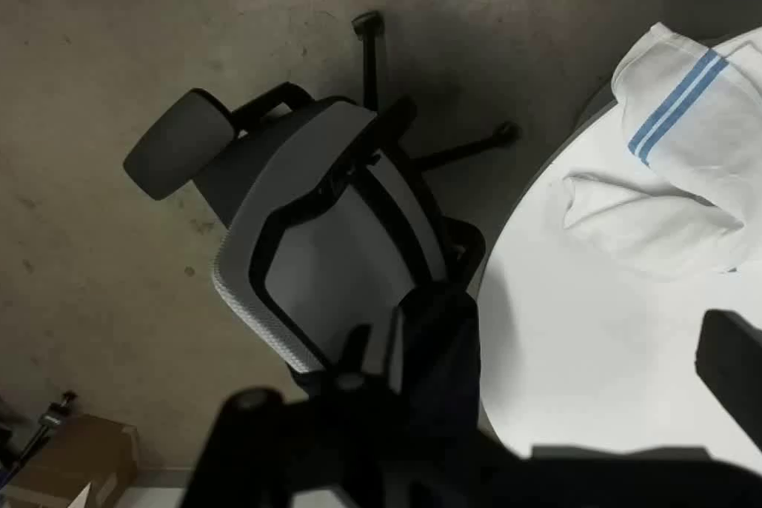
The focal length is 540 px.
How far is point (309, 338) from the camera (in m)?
0.530
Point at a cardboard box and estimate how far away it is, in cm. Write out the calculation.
Position in the image: (75, 472)
Edges: (37, 451), (115, 505)
Size in the image = √((115 - 37)² + (505 - 451)²) = 95 px
Physical size ≈ 41.7 cm
Depth = focal length × physical size / size in the image = 540 × 41.7 / 95 = 237.0 cm
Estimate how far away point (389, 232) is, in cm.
90.5
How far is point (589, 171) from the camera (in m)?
0.640
